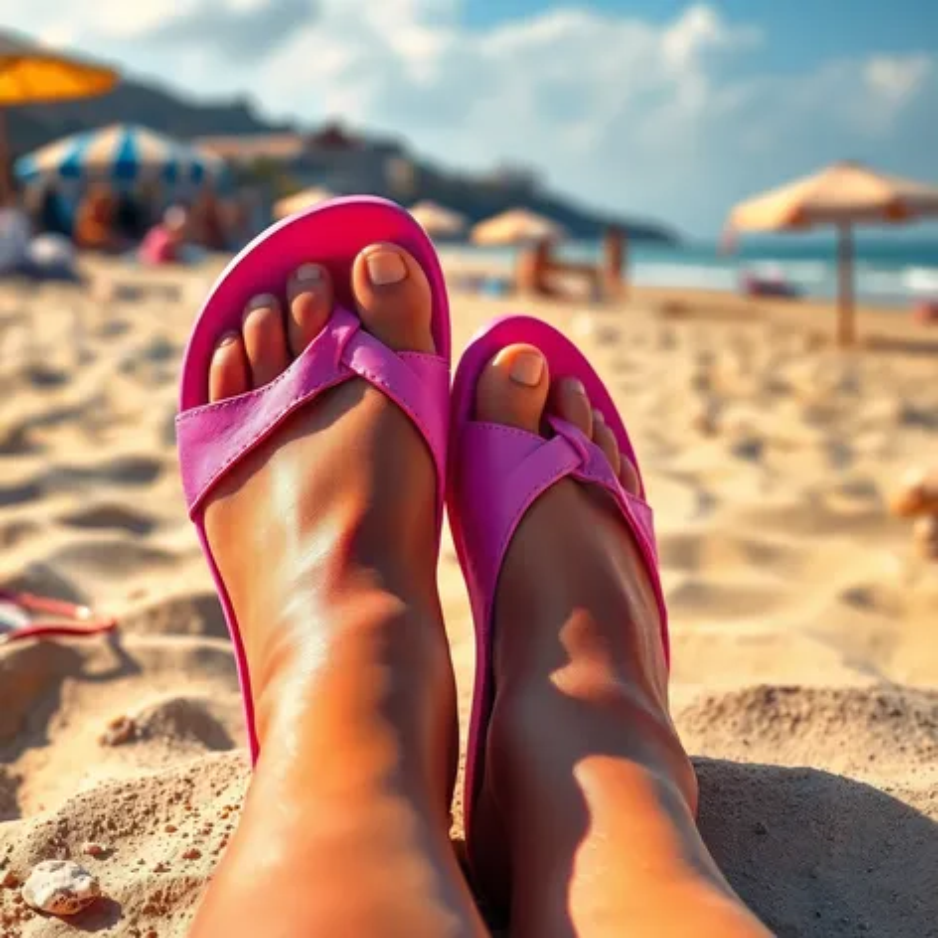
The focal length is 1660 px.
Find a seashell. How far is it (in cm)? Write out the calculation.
Pixel: (60, 887)
Edges: (22, 887), (100, 889)
Span in the image = sqrt((100 - 22)^2 + (889 - 887)^2) = 78 px
Physical span: about 3.8 cm
Depth = focal length * physical span / span in the image = 1660 * 3.8 / 78 = 80.9 cm
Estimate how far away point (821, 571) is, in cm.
98.3
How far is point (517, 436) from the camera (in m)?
0.877
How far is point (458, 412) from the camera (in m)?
0.886
